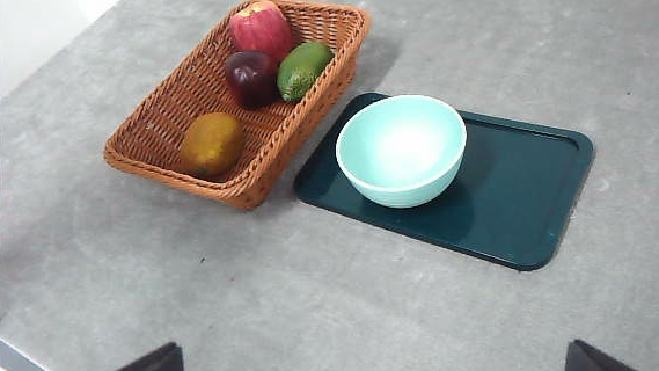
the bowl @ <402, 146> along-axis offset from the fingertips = 409 millimeters
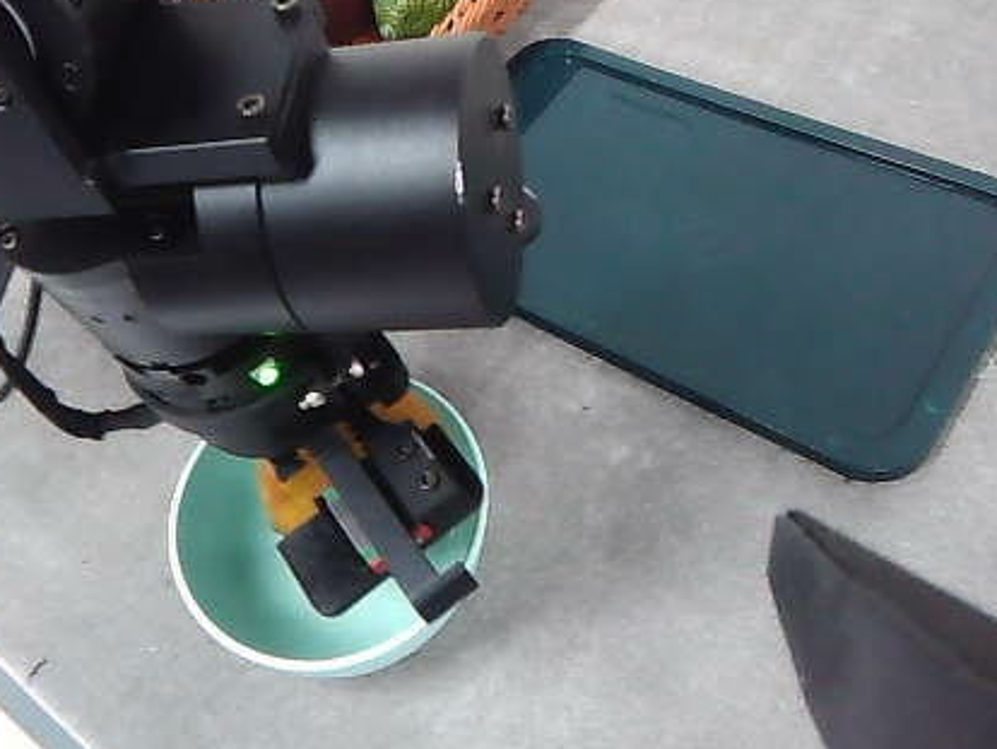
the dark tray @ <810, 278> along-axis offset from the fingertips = 336 millimeters
